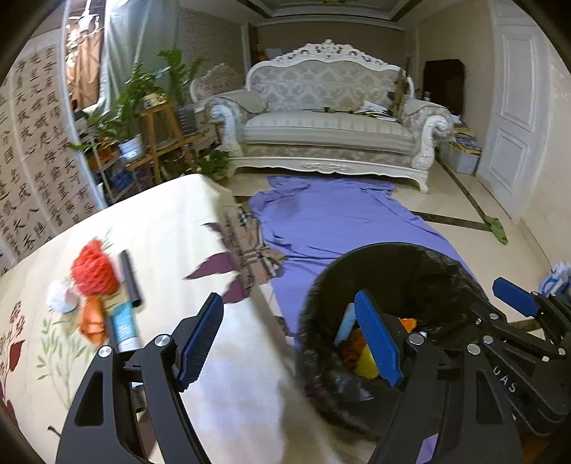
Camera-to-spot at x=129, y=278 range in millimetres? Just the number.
180

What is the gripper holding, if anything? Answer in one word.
Nothing

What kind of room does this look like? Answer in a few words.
A living room

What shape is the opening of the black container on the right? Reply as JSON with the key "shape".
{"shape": "round"}

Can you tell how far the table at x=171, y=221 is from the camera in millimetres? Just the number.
259

